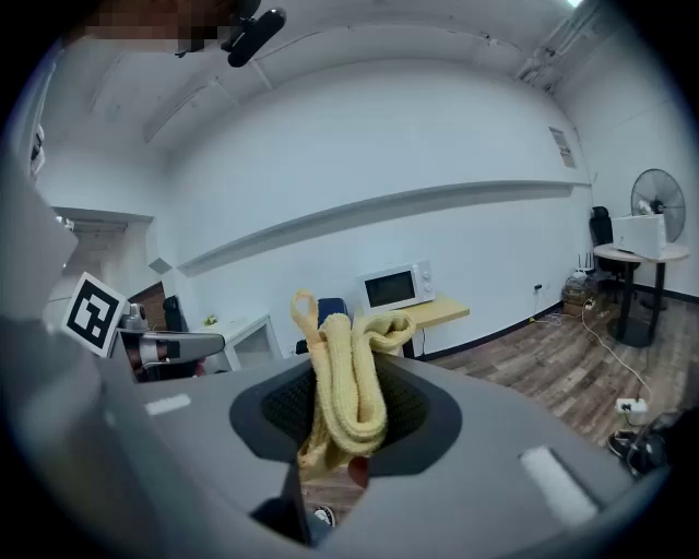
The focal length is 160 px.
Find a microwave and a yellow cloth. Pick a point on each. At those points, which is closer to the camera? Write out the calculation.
Microwave: at (401, 286), depth ≈ 92.7 cm
Yellow cloth: at (351, 408), depth ≈ 6.7 cm
Depths: 6.7 < 92.7
Closer to the camera: yellow cloth
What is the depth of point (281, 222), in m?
1.20
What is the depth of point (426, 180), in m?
1.06
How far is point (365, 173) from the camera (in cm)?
109.7
